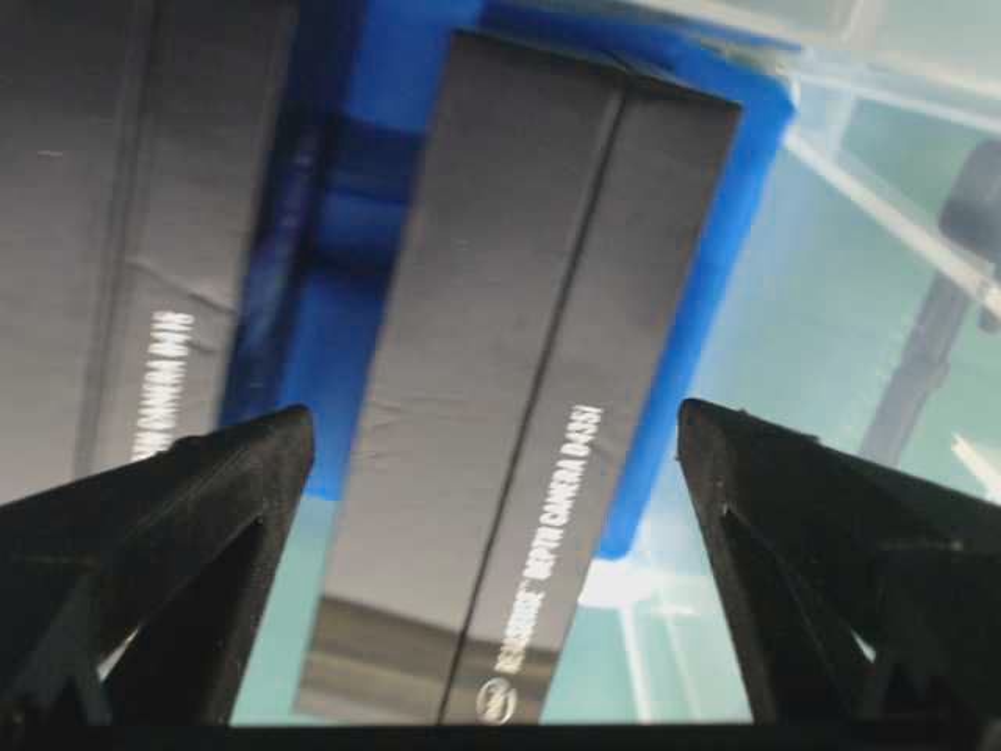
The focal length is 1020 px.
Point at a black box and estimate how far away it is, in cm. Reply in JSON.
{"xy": [571, 171], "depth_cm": 17.6}
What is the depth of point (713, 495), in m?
0.14
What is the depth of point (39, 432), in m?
0.20
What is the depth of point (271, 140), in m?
0.18
